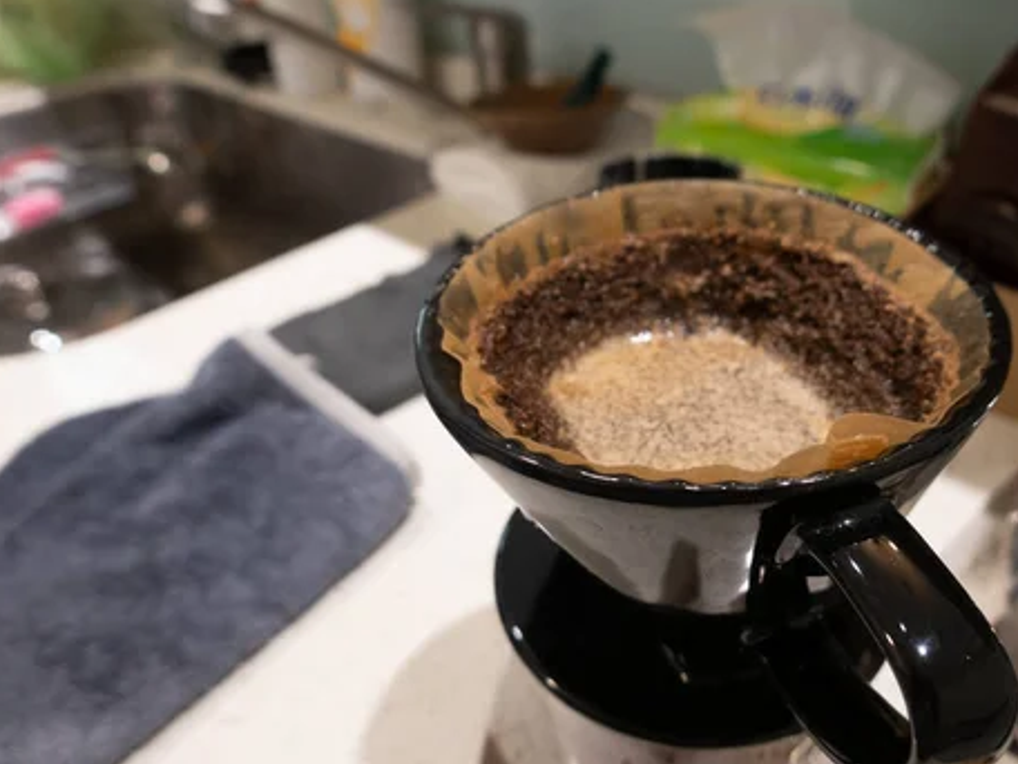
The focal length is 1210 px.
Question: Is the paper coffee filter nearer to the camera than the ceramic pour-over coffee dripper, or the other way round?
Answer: That would be the ceramic pour-over coffee dripper.

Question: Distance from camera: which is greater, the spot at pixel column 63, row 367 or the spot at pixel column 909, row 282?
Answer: My answer is the spot at pixel column 63, row 367.

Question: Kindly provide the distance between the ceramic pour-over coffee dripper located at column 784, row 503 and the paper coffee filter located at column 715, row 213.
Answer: Looks like 86 mm.

